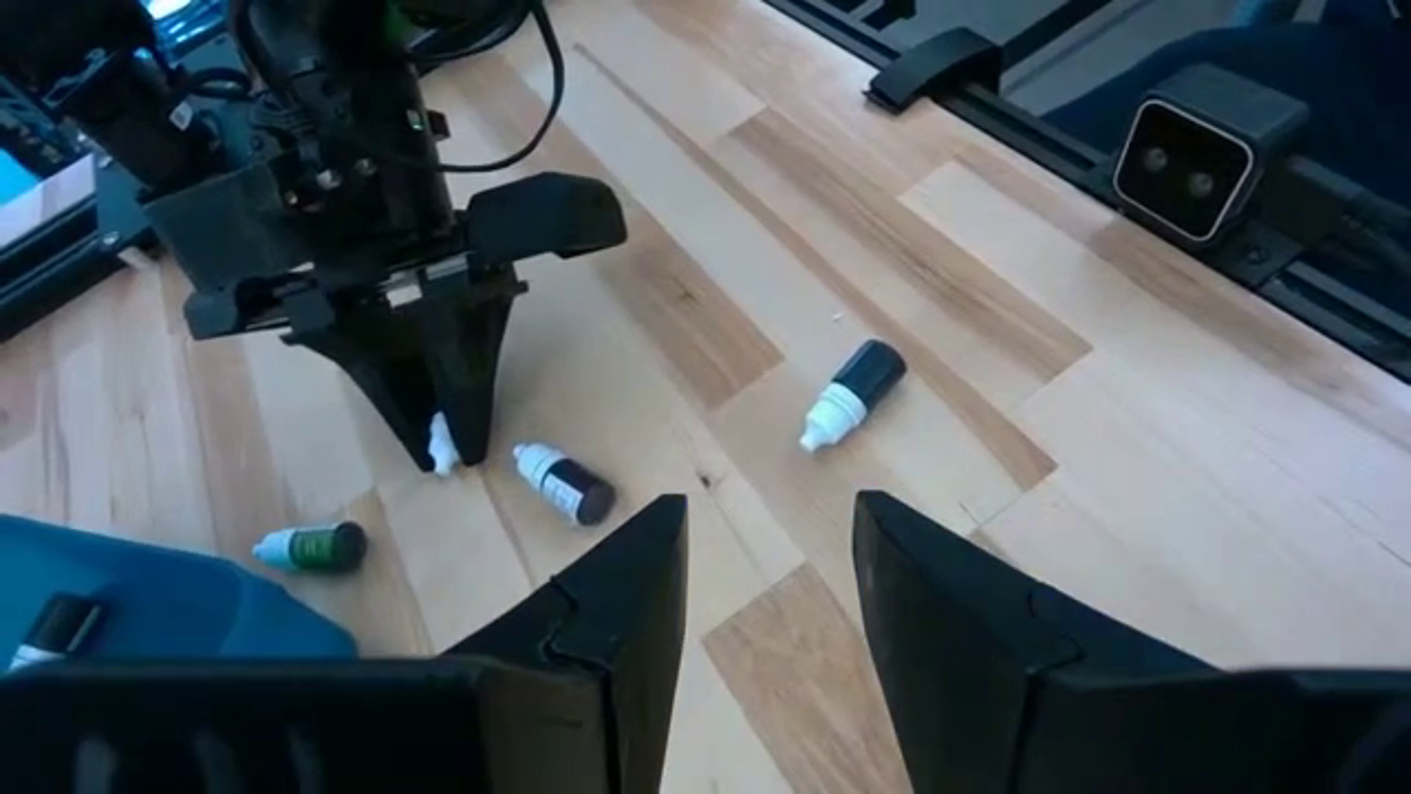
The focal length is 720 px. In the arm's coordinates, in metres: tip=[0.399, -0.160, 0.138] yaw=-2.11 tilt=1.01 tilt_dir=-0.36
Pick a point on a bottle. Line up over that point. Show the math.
Bottle: at (865, 382)
Where the gripper would land: (871, 725)
Gap right in the picture ≈ 0.015 m
Gap up in the picture ≈ 0.111 m
Picture right, in the arm's axes = (cos(yaw), sin(yaw)) = (cos(-2.11), sin(-2.11)) = (-0.513, -0.858)
Picture up, in the arm's axes = (-sin(yaw), cos(yaw)) = (0.858, -0.513)
Move = gap right × picture right + gap up × picture up = 0.015 × (-0.513, -0.858) + 0.111 × (0.858, -0.513) = (0.088, -0.070) m
Goal = tip + move = (0.399, -0.160) + (0.088, -0.070) = (0.487, -0.230) m
Length of the move = √(0.088² + (-0.070)²) = 0.112 m
Lined up before the move (within 0.02 m)? 0.112 ≥ 0.02, so no
